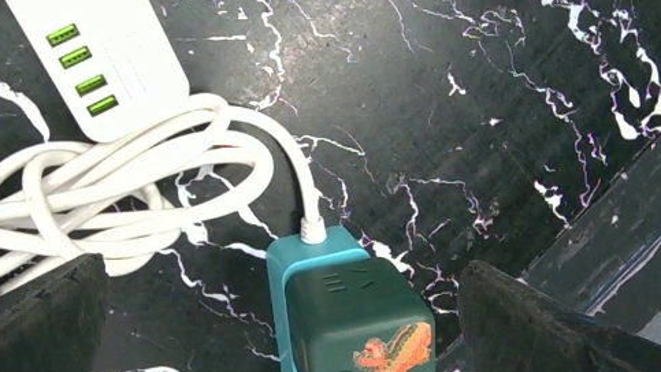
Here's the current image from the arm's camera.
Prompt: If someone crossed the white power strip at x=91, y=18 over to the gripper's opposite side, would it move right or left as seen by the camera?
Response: Right.

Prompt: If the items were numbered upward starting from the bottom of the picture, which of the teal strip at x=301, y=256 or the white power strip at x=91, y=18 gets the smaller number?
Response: The teal strip.

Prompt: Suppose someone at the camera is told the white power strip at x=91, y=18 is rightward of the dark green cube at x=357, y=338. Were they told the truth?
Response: No.

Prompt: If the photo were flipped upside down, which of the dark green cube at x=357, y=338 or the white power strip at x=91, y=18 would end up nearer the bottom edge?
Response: The white power strip.

